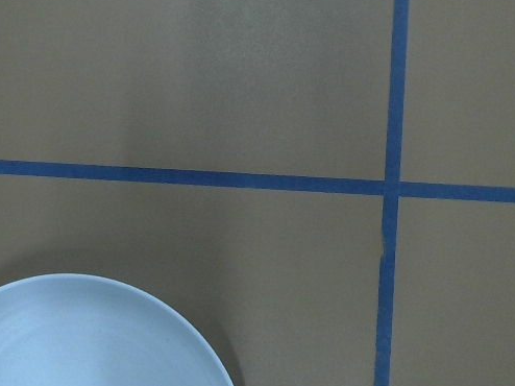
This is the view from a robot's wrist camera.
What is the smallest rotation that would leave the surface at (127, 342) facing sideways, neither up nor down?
82°.
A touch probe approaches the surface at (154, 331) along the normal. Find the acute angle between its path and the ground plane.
61°.
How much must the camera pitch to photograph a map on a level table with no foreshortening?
3°.
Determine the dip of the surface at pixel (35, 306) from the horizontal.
27°.
